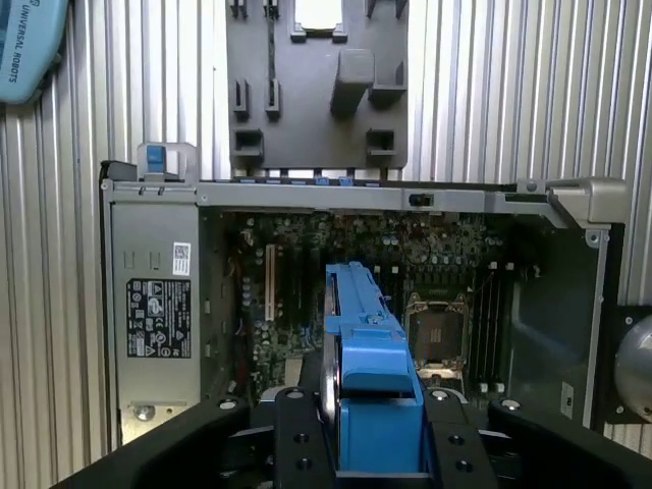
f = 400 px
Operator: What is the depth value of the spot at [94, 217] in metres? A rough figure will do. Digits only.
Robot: 0.46
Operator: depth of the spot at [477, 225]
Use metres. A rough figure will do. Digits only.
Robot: 0.47
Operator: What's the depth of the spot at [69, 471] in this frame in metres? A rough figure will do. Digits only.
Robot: 0.49
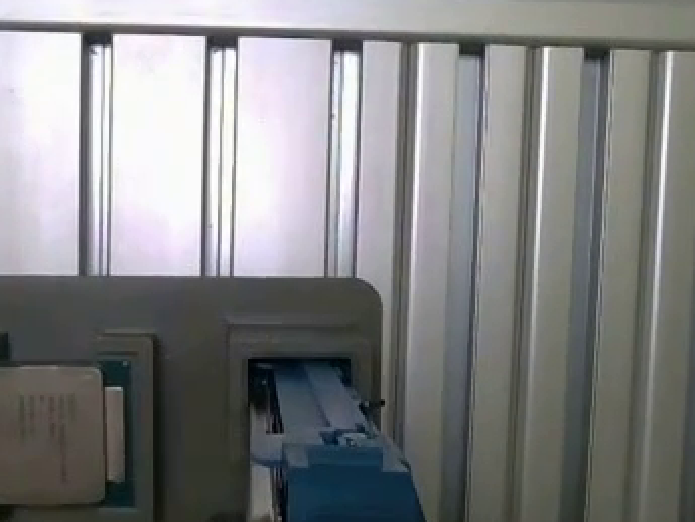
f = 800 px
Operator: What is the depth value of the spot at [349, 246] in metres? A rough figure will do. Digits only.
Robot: 0.25
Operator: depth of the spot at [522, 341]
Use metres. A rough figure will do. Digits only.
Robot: 0.26
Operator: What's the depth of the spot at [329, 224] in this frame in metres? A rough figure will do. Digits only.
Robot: 0.25
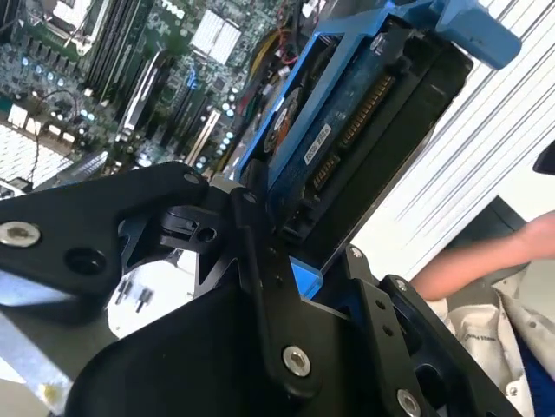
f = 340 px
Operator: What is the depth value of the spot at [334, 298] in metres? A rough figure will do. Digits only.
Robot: 0.11
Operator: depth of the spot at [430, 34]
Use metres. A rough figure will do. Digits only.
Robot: 0.09
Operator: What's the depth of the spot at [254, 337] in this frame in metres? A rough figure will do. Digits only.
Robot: 0.07
